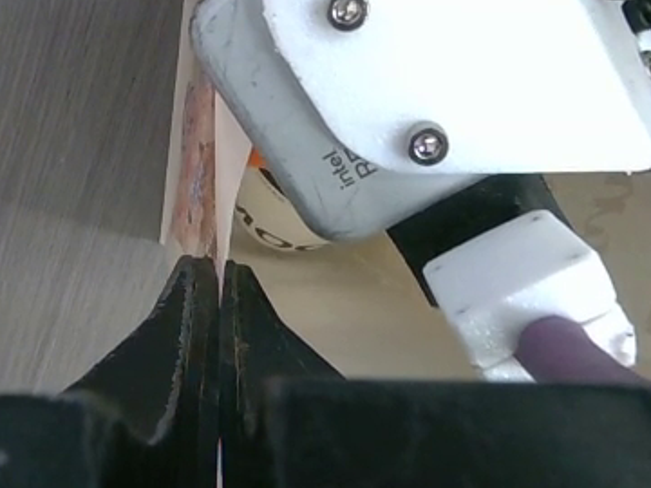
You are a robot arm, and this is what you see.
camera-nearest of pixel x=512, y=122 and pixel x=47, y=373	pixel x=512, y=122
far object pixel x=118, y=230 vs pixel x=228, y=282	pixel x=118, y=230
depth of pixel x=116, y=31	347mm
